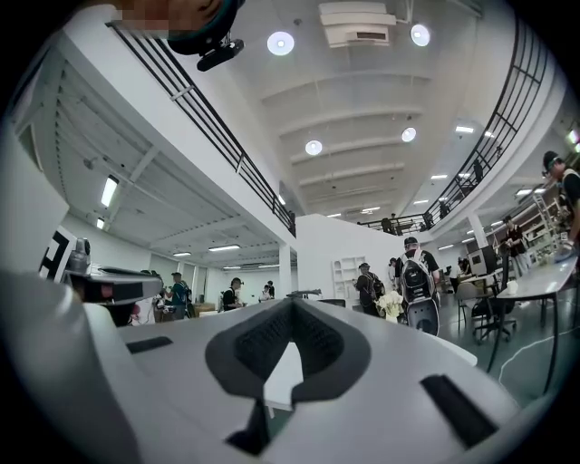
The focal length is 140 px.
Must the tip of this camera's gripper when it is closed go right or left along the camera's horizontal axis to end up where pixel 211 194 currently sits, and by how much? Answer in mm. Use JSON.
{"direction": "left", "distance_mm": 1463}

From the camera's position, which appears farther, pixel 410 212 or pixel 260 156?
pixel 410 212

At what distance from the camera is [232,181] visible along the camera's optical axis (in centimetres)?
200.2

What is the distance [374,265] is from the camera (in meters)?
3.84

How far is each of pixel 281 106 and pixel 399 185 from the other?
8010mm

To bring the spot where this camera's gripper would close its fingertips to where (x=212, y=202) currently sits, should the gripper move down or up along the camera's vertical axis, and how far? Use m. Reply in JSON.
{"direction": "up", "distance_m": 0.608}

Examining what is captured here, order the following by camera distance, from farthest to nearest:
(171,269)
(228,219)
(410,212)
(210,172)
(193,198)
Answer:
(410,212) → (171,269) → (228,219) → (193,198) → (210,172)

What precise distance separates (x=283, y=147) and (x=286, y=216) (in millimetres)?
3117

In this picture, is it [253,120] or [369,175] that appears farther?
[369,175]

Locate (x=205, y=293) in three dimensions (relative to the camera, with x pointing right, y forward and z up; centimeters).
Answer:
(-500.7, 667.9, -357.7)

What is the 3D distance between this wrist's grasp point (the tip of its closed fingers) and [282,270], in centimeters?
380.9

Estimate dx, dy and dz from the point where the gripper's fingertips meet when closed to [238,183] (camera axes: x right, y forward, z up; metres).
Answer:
(-0.907, 2.062, 0.856)

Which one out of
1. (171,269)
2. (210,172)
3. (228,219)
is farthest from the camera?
(171,269)

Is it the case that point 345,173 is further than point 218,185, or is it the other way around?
point 345,173

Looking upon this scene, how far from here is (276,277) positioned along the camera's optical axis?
7.15m

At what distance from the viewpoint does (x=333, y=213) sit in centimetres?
1000.5

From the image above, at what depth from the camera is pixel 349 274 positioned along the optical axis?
3911 millimetres

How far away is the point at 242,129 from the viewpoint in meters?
2.94

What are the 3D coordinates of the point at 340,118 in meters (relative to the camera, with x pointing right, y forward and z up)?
(1.740, 4.039, 4.125)

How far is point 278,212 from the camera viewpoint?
13.950ft

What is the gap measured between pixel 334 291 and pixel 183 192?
4521 millimetres

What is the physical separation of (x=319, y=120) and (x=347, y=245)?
4629mm

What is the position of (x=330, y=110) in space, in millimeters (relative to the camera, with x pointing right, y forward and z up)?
(1350, 3893, 4343)

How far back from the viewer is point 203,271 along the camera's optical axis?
275.76 inches

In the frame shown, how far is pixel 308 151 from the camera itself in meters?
4.21

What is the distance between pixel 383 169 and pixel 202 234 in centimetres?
847.8

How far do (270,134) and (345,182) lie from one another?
4864 millimetres
